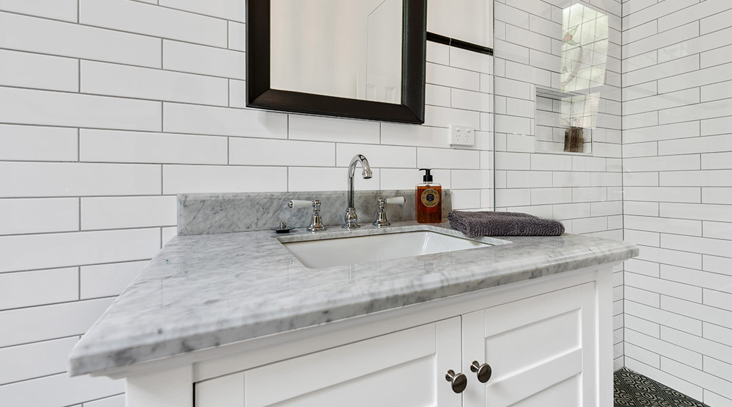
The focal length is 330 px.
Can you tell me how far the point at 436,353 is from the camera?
0.54 meters

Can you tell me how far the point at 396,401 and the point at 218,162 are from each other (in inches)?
30.4

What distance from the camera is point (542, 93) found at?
4.72 feet

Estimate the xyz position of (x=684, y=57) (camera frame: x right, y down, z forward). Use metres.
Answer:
(1.33, -0.61, 1.38)

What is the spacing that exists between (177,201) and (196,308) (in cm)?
63

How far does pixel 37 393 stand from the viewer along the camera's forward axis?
771 millimetres

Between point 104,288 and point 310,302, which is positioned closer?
point 310,302

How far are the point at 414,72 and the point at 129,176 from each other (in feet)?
3.17

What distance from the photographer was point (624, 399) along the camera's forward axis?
4.81ft

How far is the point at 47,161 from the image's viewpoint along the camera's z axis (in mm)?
773

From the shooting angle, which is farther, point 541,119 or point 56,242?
point 541,119

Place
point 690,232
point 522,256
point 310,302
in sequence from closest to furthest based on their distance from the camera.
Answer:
point 310,302, point 522,256, point 690,232

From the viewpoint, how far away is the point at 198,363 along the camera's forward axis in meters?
0.38

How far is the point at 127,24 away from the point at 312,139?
0.55m

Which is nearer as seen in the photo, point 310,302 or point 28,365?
point 310,302

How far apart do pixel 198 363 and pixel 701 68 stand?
6.38 ft

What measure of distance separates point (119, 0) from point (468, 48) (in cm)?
120

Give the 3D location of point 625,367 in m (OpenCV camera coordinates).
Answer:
(1.31, 0.83, 1.66)

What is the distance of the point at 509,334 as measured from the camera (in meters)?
0.63

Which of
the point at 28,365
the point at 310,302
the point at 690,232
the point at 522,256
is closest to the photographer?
the point at 310,302

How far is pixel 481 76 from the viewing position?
1.42 meters

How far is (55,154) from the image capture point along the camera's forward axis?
0.78 meters

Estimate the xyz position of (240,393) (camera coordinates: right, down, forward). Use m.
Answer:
(-0.15, 0.23, 0.40)
